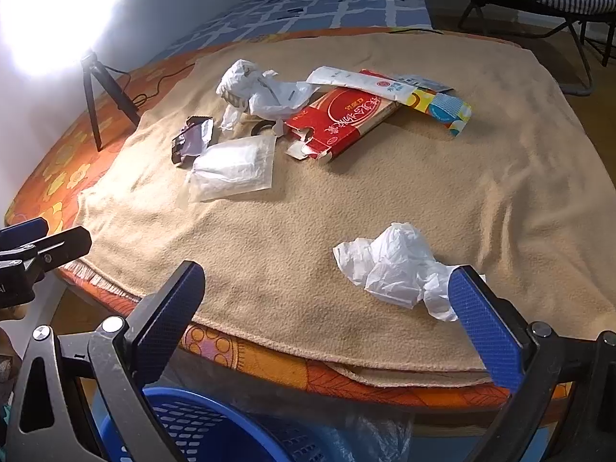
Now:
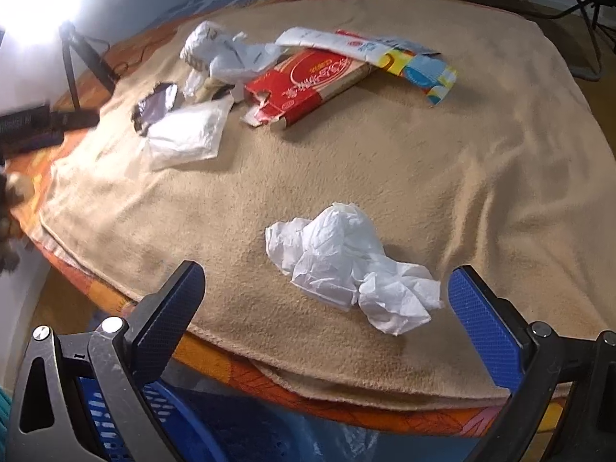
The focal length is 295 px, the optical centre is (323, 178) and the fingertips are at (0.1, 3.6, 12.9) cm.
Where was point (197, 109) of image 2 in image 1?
[241, 143]
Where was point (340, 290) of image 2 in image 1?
[409, 291]
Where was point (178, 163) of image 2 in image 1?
[230, 193]
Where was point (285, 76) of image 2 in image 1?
[324, 114]
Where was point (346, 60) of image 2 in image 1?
[376, 98]
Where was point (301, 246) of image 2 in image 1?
[372, 259]
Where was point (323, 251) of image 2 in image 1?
[394, 260]
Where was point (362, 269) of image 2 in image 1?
[422, 273]
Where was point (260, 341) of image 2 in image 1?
[335, 345]
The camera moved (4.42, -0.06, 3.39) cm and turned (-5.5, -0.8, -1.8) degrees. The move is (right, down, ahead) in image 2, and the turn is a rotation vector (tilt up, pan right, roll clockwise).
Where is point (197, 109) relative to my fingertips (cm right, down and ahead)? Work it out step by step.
Match in image 1: (241, 143)
Lens distortion: too large to triangulate
Depth ≈ 26.7 cm
Right of the camera ≈ -12.5 cm
Down from the camera ≈ -6.8 cm
From the fingertips = (right, down, depth) − fingertips = (-12.5, -6.8, 26.7) − (0.1, 3.6, 12.9) = (-12.6, -10.4, 13.8) cm
Between the fingers? no
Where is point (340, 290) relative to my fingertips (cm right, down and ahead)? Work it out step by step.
Match in image 1: (409, 291)
Lens distortion: too large to triangulate
Depth ≈ 13.7 cm
Right of the camera ≈ 0.8 cm
Down from the camera ≈ 5.5 cm
From the fingertips = (right, down, depth) − fingertips = (0.8, 5.5, 13.7) − (0.1, 3.6, 12.9) = (0.7, 1.9, 0.8) cm
Between the fingers? no
